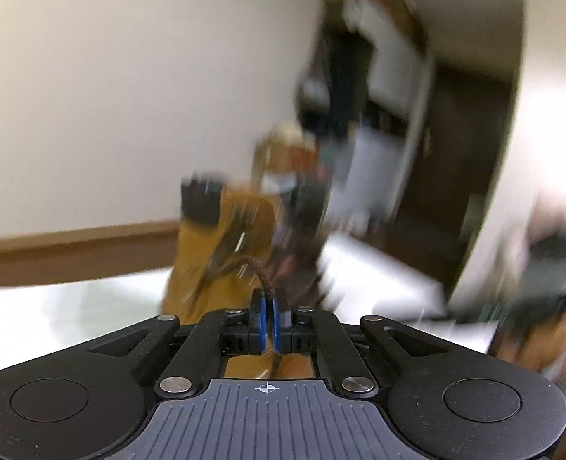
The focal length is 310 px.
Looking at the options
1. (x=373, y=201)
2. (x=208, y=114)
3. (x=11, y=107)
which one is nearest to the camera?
(x=11, y=107)

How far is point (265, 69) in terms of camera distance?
6.854 feet

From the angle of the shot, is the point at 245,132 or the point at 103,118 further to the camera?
the point at 245,132

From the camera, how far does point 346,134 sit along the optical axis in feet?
8.616

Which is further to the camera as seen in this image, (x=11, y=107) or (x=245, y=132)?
(x=245, y=132)

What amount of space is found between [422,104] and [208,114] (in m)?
2.701

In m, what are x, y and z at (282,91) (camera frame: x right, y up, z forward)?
(0.007, 1.089, 2.305)

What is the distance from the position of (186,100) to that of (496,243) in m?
2.262

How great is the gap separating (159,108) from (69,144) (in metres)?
0.594

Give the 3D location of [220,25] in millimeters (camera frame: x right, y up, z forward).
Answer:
(-387, 1318, 1680)

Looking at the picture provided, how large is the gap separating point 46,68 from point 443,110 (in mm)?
3938

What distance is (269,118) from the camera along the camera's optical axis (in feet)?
7.662

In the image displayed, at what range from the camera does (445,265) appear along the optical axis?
335.1 centimetres

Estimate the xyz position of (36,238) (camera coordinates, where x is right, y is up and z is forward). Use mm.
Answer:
(-1448, -64, 1433)

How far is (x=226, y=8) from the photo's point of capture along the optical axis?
163.6 centimetres

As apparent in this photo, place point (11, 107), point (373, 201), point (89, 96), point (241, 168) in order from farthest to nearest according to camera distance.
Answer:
point (373, 201) > point (241, 168) > point (89, 96) > point (11, 107)

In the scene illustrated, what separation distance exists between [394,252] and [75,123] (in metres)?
3.143

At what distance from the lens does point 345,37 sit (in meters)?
2.245

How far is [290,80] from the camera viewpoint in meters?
2.303

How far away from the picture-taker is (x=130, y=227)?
1.906 m

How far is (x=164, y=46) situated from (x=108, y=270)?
1.330m

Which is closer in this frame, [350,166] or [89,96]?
[89,96]

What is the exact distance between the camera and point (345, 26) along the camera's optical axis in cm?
216.4
